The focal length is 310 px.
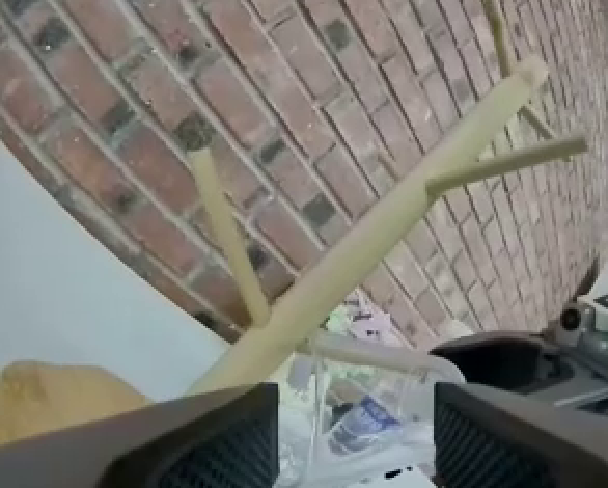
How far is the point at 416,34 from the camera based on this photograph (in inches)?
16.88

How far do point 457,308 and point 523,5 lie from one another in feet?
2.440

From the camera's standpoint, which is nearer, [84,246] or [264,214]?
[84,246]

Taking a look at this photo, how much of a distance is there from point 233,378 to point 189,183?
30.6cm

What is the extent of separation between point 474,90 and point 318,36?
1.095 ft

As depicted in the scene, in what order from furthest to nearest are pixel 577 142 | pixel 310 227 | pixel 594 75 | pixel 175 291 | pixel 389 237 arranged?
pixel 594 75 > pixel 310 227 > pixel 175 291 > pixel 389 237 > pixel 577 142

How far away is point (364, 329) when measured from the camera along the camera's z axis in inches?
15.83

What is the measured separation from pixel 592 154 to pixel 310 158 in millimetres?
1091

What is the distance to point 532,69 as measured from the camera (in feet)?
0.458

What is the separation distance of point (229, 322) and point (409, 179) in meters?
0.394

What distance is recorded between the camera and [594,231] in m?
0.996

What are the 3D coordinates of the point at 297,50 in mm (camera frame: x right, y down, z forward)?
(-15, -255, 378)

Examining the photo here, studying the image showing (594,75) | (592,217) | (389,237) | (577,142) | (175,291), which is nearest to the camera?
(577,142)

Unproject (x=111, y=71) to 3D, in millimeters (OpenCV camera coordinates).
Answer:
(-224, -191, 310)

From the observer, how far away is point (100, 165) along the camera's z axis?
1.106 ft

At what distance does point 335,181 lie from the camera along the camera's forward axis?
0.460m

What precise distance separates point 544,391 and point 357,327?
0.880 ft

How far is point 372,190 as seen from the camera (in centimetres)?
49.3

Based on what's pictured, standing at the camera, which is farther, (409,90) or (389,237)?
(409,90)

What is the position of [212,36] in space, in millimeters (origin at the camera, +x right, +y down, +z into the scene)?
(-117, -247, 337)

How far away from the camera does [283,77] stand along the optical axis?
1.261ft

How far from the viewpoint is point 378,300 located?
1.879 ft

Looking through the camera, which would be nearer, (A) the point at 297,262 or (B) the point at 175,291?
(B) the point at 175,291
